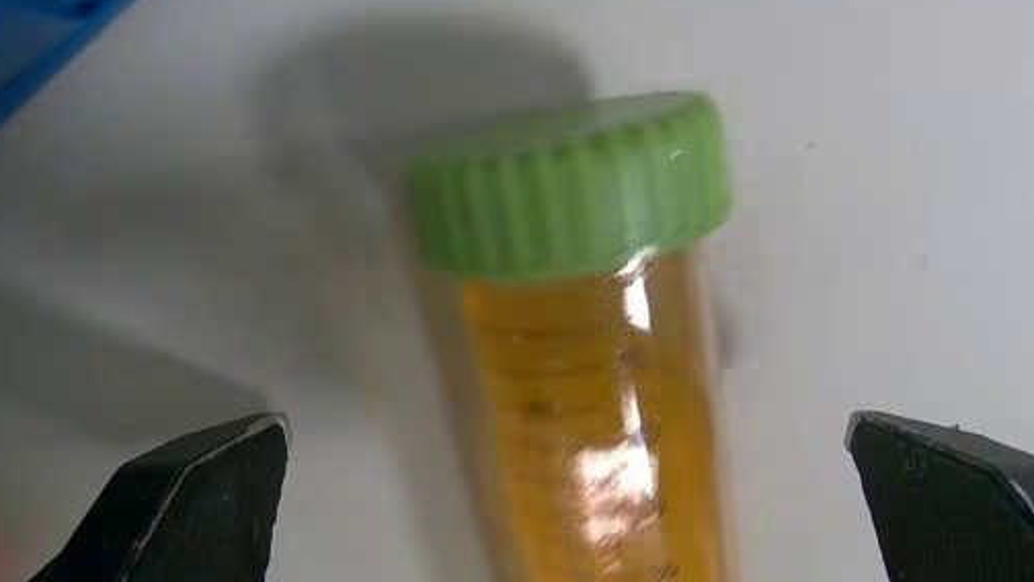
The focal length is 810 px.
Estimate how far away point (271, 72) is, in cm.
9.3
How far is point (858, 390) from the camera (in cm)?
11.7
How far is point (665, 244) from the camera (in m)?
0.086
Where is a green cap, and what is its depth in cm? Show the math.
Location: (563, 193)
Opposite edges: (411, 223), (725, 163)
Apparent span = √((725 - 411)² + (223 - 163)²) = 320 px
Actual span ≈ 3.5 cm
Depth = focal length × actual span / apparent span = 810 × 3.5 / 320 = 8.9 cm
